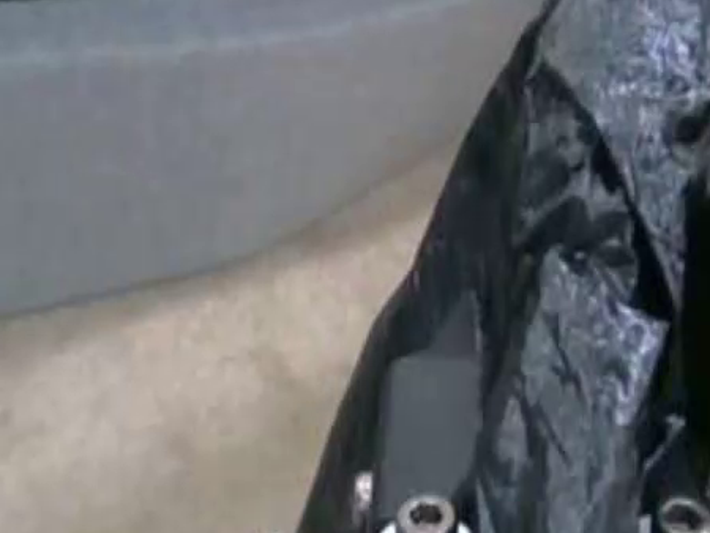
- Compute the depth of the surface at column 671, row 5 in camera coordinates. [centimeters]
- 12.2 centimeters
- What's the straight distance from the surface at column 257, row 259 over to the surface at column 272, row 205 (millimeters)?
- 42 millimeters
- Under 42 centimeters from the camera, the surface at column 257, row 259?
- No
